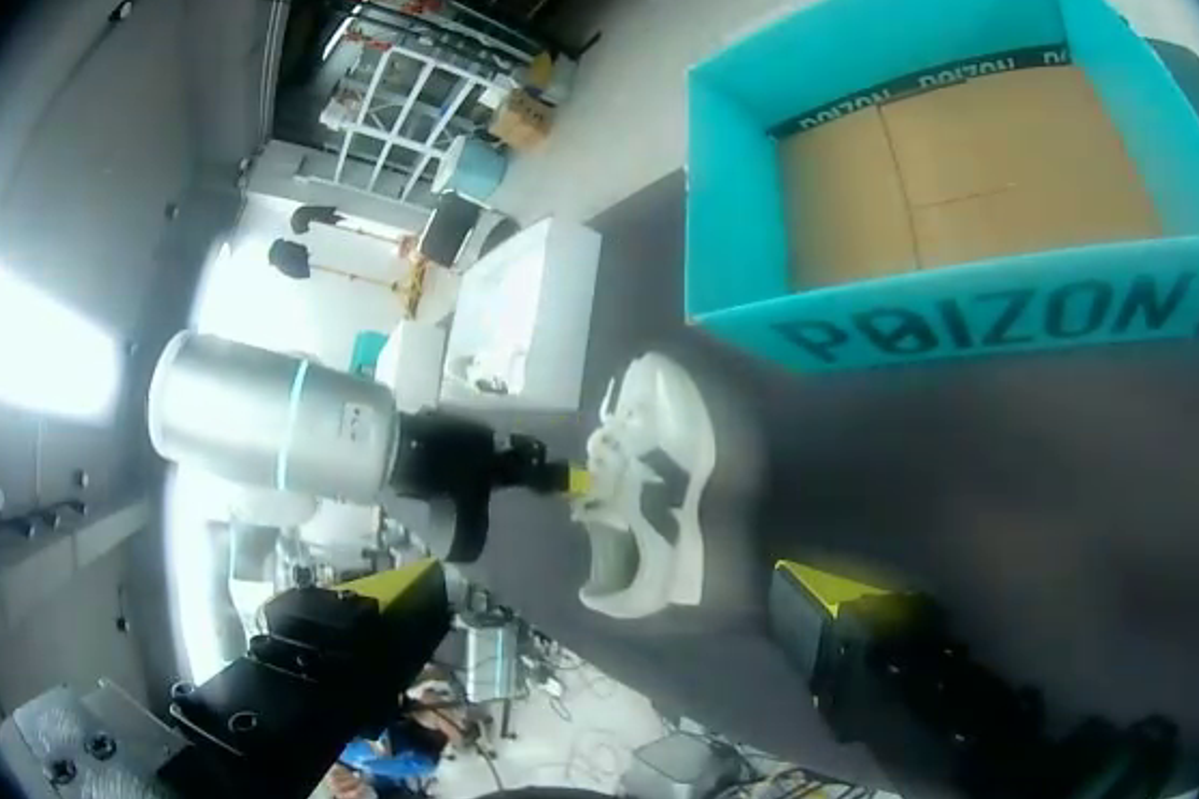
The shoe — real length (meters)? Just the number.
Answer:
0.278
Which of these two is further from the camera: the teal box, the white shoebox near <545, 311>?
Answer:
white shoebox
